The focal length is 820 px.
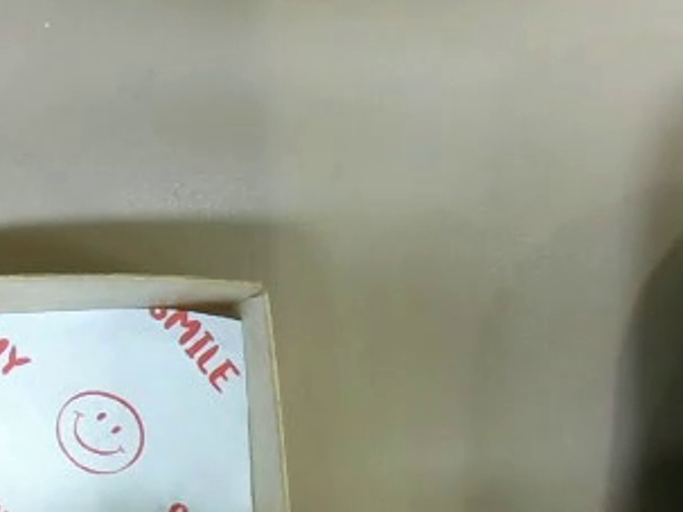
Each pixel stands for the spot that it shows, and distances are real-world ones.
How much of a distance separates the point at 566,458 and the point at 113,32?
11.9 cm

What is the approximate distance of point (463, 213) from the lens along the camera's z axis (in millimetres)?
149

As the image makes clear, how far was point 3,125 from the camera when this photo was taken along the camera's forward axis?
0.143 m

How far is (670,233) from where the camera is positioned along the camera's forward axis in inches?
5.95

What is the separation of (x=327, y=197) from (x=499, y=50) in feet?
0.136

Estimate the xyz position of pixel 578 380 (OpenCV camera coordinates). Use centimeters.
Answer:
(4.7, 2.3, 15.5)

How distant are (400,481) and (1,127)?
0.337 feet

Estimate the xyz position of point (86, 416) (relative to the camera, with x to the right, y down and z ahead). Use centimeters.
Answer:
(-4.9, 3.0, 15.1)

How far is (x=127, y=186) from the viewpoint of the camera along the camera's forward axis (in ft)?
0.477

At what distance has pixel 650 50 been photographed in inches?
5.75

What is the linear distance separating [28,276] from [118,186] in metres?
0.023

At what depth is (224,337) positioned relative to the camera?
0.149m

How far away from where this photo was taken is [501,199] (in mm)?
149

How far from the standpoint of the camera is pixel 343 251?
14.9cm

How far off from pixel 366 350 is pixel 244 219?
0.108 feet

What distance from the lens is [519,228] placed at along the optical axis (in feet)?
0.492

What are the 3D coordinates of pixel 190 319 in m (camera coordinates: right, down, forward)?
(-0.028, 0.011, 0.148)

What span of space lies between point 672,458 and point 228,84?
115 mm
